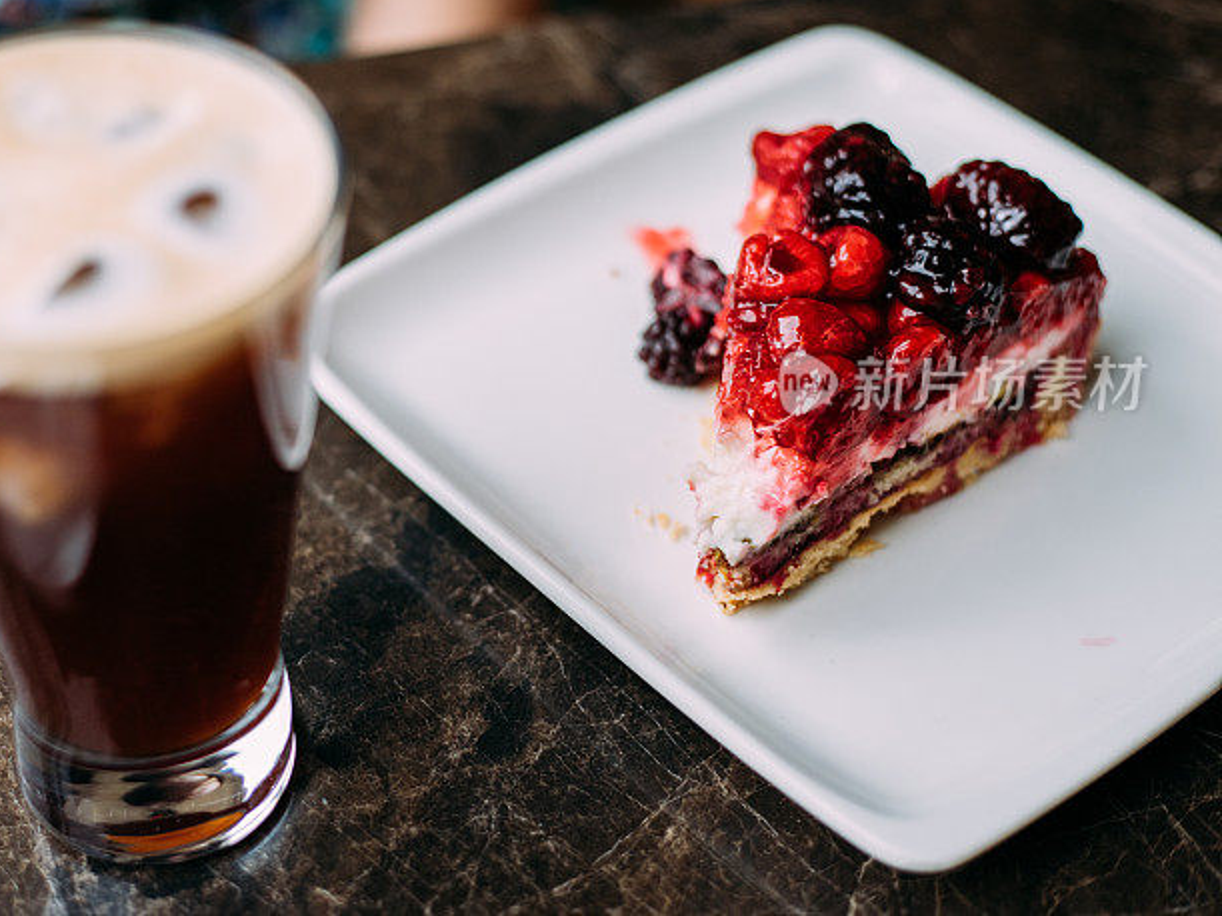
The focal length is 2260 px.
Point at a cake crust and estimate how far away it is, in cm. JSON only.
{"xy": [889, 503], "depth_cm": 46.6}
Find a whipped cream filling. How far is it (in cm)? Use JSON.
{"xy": [793, 483], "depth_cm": 45.0}
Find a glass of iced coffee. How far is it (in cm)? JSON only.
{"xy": [111, 395], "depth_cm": 32.1}
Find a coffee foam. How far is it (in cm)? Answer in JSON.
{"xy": [81, 207], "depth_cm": 33.8}
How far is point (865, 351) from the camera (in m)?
0.446
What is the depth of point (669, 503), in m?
0.460
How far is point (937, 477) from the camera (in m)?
0.471
